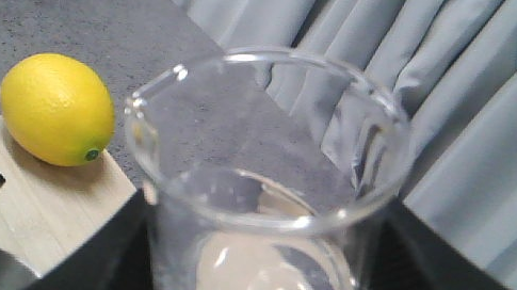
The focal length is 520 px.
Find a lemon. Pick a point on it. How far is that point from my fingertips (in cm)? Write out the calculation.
Where the fingertips would meet: pixel (270, 224), depth ≈ 11.7 cm
Lemon: pixel (55, 101), depth ≈ 31.8 cm
Forward = object depth − fingertip depth = 31.8 − 11.7 = 20.1 cm
Right of the fingertips ≈ -12.9 cm
Down from the fingertips ≈ -2.0 cm
Total distance = √(forward² + right² + down²) = √(20.1² + (-12.9)² + (-2.0)²) = 24.0 cm
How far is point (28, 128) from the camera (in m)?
0.318
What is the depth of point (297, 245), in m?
0.082
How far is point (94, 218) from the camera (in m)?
0.331
